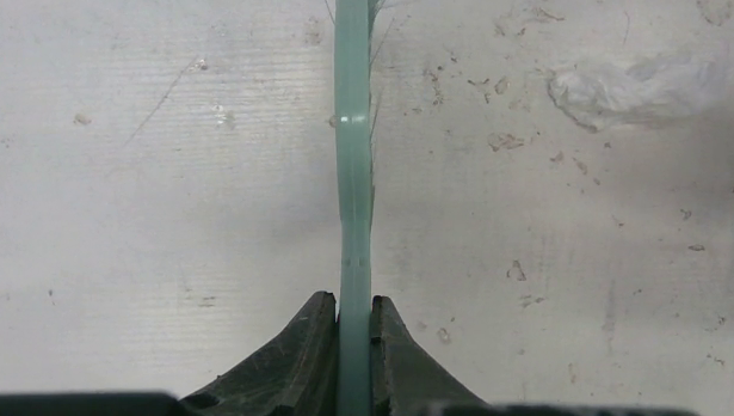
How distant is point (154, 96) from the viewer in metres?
0.287

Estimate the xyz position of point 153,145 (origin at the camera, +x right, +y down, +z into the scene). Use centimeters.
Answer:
(-11.8, -3.4, 28.9)

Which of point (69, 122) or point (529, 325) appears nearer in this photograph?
point (69, 122)

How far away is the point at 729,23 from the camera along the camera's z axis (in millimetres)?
318

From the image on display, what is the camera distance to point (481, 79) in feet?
1.002

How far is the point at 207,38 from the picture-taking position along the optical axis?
28.8 centimetres

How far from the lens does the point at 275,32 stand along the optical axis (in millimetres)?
291

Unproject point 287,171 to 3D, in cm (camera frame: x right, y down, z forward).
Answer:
(-4.6, -2.0, 29.8)

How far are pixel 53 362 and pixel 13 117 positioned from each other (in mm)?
138

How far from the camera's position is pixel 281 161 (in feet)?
0.974

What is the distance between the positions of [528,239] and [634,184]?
76 mm

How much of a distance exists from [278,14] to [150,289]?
0.170 meters

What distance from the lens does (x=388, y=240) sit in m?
0.307

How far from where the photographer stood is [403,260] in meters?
0.309

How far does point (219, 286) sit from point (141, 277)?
44 millimetres

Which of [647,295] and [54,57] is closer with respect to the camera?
[54,57]
